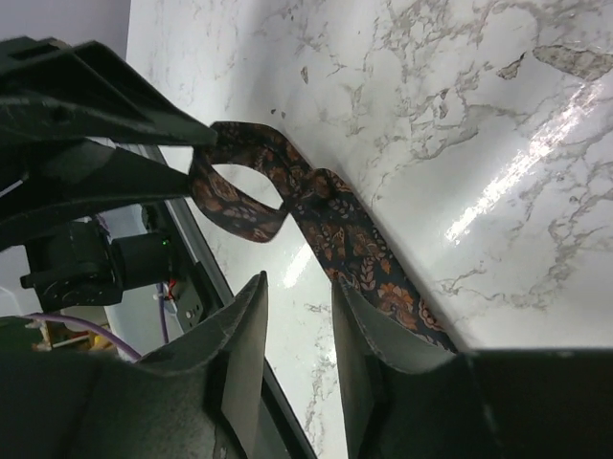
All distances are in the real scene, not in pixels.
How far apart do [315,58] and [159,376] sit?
224mm

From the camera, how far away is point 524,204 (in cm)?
15.0

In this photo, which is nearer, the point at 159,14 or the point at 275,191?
the point at 275,191

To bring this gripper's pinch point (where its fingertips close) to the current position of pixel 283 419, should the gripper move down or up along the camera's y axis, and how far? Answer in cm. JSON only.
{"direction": "down", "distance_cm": 14.7}

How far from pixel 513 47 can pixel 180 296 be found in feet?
1.361

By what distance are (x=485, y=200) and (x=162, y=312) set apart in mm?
464

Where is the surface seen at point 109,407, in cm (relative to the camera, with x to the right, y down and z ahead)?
(-1.7, 1.6, 3.2)

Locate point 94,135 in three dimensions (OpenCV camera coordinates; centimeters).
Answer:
(-9.8, -4.4, 17.3)

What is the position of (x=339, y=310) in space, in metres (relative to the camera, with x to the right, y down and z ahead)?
(0.010, 0.024, 0.113)

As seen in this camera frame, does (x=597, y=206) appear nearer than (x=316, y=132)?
Yes

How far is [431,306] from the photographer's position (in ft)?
0.627

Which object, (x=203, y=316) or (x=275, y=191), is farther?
(x=203, y=316)

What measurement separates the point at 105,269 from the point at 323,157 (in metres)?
0.279

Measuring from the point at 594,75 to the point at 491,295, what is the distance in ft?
0.302

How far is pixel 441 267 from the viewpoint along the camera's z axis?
18.3 cm

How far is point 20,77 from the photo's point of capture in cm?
15.5

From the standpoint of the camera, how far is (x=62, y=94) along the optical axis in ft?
0.560

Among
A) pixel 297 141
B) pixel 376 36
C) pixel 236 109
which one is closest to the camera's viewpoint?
pixel 376 36

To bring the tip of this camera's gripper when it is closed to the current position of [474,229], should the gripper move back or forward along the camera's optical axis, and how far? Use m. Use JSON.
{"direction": "forward", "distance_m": 0.018}

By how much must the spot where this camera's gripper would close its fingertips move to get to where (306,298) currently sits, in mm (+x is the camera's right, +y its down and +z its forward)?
(3, 30, 126)

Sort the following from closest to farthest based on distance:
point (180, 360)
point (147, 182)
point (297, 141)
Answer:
point (180, 360), point (147, 182), point (297, 141)

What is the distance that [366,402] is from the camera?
6.2cm

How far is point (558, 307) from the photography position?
0.477 feet

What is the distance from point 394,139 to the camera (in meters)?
0.193

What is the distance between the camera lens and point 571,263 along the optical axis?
0.460 feet

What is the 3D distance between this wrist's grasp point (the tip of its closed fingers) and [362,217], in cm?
7.7

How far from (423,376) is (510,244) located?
0.136m
